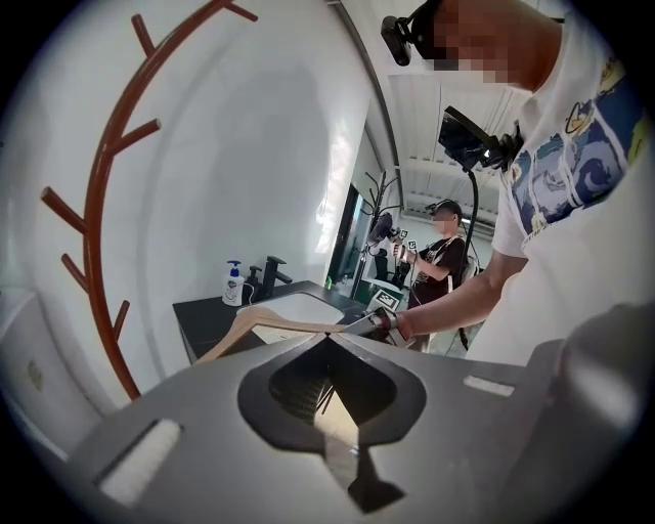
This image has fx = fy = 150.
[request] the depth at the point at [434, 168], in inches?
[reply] 90.0 inches
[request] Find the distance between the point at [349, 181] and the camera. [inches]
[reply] 48.9 inches
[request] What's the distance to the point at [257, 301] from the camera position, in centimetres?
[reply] 62.3 centimetres
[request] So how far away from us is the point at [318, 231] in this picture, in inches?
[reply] 41.9 inches
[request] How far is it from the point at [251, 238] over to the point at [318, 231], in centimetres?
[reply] 52.8 centimetres
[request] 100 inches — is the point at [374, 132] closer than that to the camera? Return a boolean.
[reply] true
